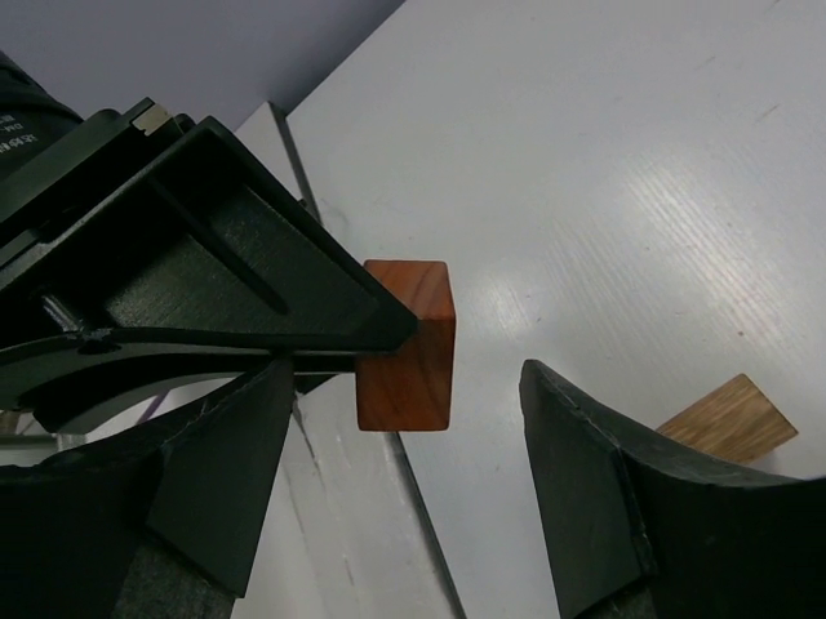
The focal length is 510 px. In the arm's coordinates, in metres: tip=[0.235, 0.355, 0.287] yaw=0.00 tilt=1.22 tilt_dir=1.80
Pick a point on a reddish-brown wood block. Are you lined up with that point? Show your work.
Reddish-brown wood block: at (403, 387)
Going straight down, the gripper lands at: (405, 369)
Offset right in the picture ~ -0.004 m
Offset up in the picture ~ -0.004 m
Picture right, in the arm's axes = (cos(yaw), sin(yaw)) = (cos(0.00), sin(0.00)) = (1.000, 0.000)
Picture up, in the arm's axes = (-sin(yaw), cos(yaw)) = (0.000, 1.000)
Move = offset right * picture right + offset up * picture up = -0.004 * (1.000, 0.000) + (-0.004) * (0.000, 1.000) = (-0.004, -0.004) m
New position = tip + move = (0.235, 0.355) + (-0.004, -0.004) = (0.231, 0.351) m
Length of the move = sqrt((-0.004)**2 + (-0.004)**2) = 0.006 m
Lined up (within 0.02 m)? 0.006 < 0.02, so yes
